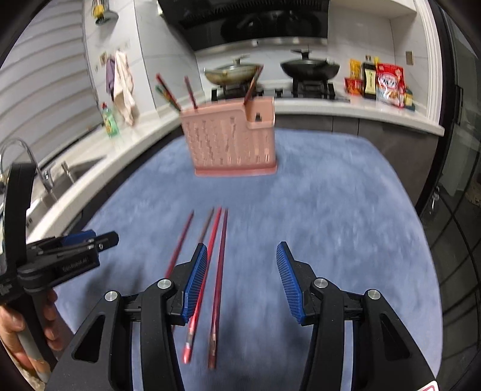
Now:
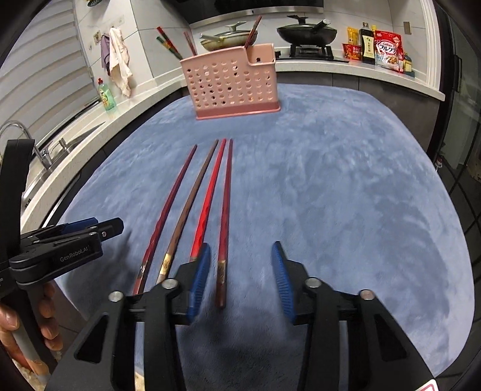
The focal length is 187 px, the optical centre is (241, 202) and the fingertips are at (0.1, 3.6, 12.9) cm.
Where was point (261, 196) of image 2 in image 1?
[249, 279]
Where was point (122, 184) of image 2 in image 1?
[124, 240]
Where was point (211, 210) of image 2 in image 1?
[205, 291]
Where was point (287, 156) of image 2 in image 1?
[277, 235]
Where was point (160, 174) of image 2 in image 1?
[159, 240]
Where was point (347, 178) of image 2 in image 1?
[329, 262]
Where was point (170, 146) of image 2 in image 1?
[169, 205]
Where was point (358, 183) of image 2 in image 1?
[340, 267]
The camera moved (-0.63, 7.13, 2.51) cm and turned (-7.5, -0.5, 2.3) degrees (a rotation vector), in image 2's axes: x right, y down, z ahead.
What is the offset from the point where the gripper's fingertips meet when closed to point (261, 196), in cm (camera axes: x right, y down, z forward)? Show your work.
Match in image 1: (249, 279)
Lens distortion: too large to triangulate
Estimated depth ≈ 19.6 cm
Right of the camera = (x − centre x) × depth / focal length = (261 − 241) × 19.6 / 187 = 2.1 cm
Down from the camera = (y − centre y) × depth / focal length = (196 − 202) × 19.6 / 187 = -0.6 cm
From the fingertips = (right, down, depth) − fingertips = (2.1, -0.6, 19.6) − (0.1, 3.6, 12.9) = (2.0, -4.2, 6.7) cm
Between the fingers? no
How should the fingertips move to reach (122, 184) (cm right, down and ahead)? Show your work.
Match in image 1: (124, 240)
Lens distortion: too large to triangulate
Estimated depth ≈ 26.6 cm
Right of the camera ≈ -19.9 cm
Down from the camera ≈ -3.0 cm
From the fingertips = (right, down, depth) − fingertips = (-19.9, -3.0, 26.6) − (0.1, 3.6, 12.9) = (-20.0, -6.6, 13.7) cm
Between the fingers? no
